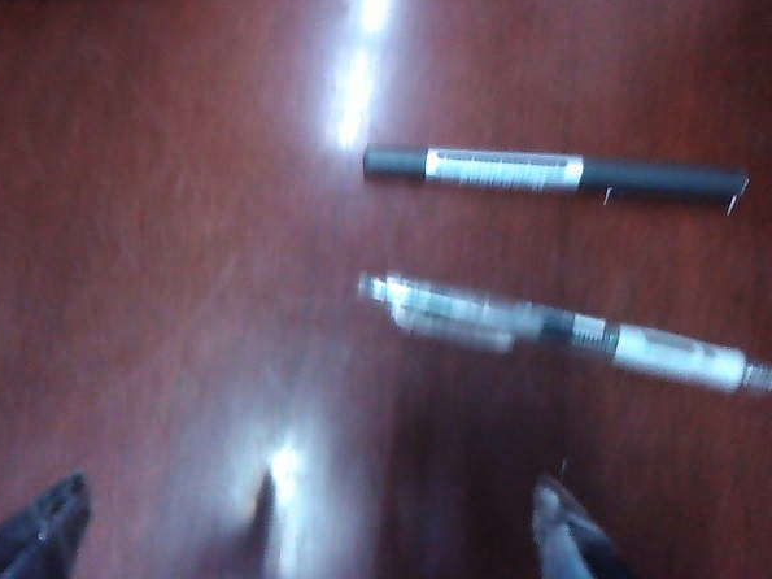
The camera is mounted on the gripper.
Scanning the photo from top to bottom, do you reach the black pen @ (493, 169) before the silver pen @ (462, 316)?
Yes

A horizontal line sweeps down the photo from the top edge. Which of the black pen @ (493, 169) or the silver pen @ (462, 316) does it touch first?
The black pen

